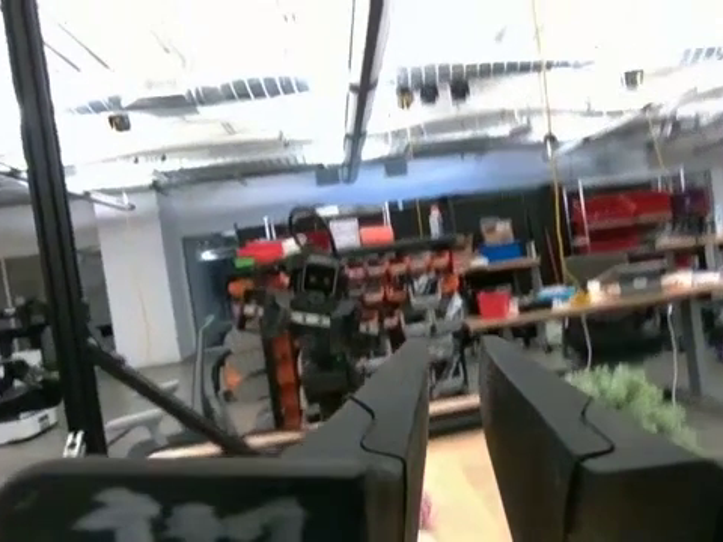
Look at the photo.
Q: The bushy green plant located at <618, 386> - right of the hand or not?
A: Yes
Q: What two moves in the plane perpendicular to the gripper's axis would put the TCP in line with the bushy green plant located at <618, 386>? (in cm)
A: Right 19.8cm; down 21.5cm
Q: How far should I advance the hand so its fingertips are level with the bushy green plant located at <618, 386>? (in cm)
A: About 31.1cm
